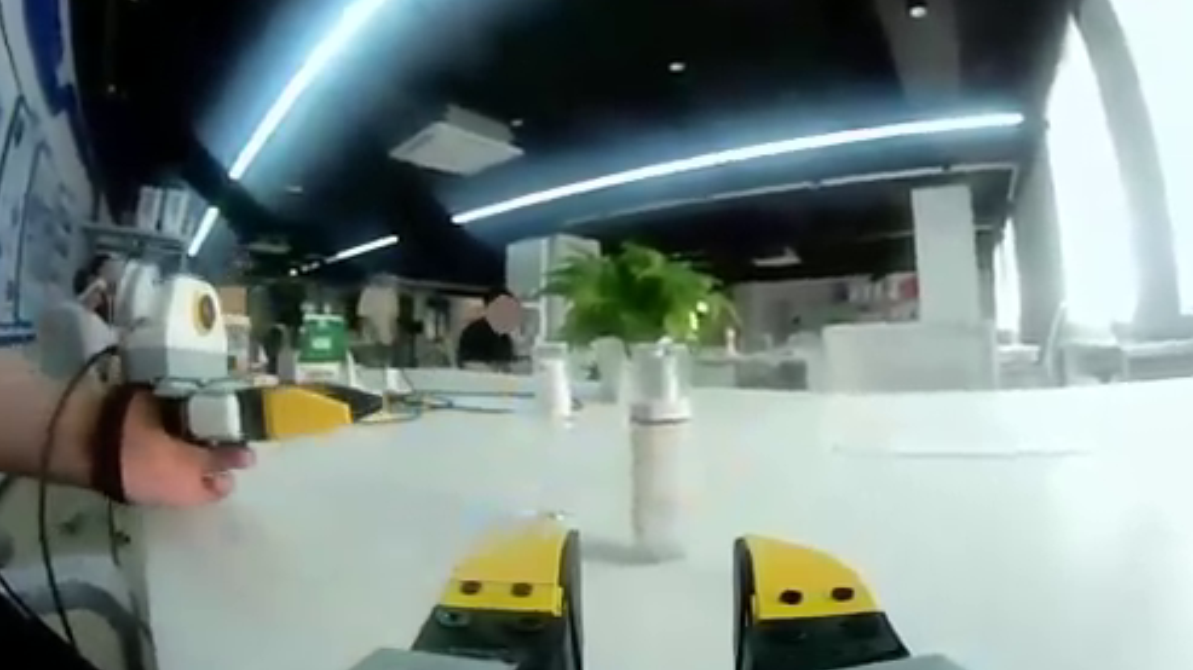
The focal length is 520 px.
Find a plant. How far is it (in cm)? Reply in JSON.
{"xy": [635, 291], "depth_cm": 95.4}
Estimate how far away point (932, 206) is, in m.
5.008
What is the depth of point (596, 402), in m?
1.032
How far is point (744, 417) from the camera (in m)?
0.838
